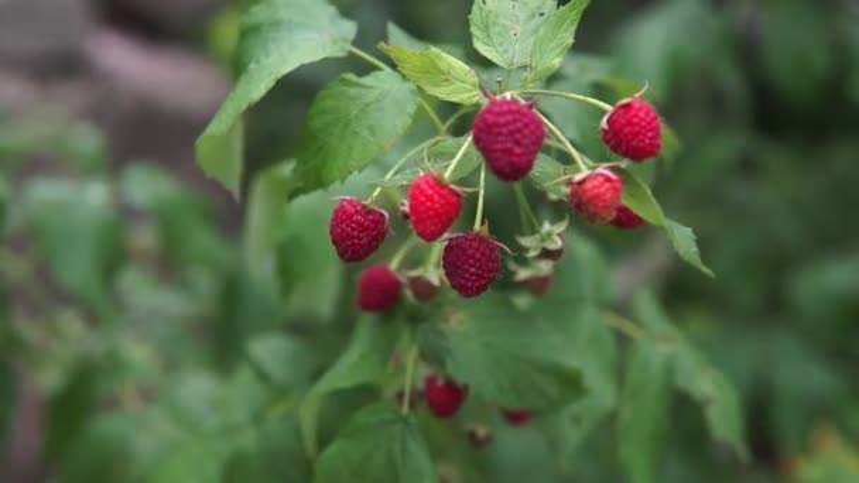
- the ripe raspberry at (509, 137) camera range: 15.4 in
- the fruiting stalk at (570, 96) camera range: 16.8 in
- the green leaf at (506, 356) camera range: 19.7 in
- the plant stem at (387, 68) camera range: 18.2 in
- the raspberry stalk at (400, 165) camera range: 18.2 in
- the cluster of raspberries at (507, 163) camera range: 15.5 in
